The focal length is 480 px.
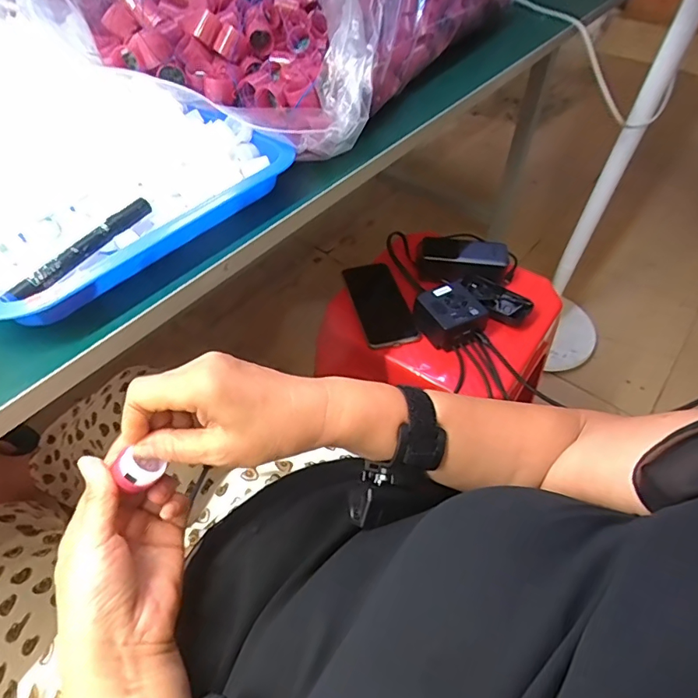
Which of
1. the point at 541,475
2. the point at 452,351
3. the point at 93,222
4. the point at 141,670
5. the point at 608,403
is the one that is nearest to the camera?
the point at 141,670

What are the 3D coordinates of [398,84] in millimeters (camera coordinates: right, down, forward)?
(56, -302, 553)

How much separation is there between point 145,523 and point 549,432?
0.29 metres

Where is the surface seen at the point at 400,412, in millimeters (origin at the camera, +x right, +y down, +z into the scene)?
(35, 43, 331)

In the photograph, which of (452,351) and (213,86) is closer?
(213,86)

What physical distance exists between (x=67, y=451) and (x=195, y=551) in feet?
1.40

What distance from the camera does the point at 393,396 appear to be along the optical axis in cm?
33.9

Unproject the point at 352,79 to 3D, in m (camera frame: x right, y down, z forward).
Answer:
(0.003, -0.257, 0.462)

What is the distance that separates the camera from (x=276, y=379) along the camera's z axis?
12.24 inches

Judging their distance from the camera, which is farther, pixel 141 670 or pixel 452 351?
pixel 452 351

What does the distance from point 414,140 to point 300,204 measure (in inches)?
5.98

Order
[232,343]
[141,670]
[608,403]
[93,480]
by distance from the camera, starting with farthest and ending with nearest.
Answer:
[232,343] → [608,403] → [93,480] → [141,670]

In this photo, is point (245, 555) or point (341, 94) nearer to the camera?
point (245, 555)

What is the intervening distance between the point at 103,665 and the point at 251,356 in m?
1.08

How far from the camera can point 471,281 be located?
2.342 ft

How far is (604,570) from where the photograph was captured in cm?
21.6

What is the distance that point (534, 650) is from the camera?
0.20 metres

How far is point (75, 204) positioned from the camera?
41.6cm

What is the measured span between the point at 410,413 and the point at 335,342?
37.1 cm

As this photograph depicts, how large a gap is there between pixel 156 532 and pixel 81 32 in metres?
0.53

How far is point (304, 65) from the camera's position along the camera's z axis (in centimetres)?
51.0

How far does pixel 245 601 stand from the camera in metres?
0.34

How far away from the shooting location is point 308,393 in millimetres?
315
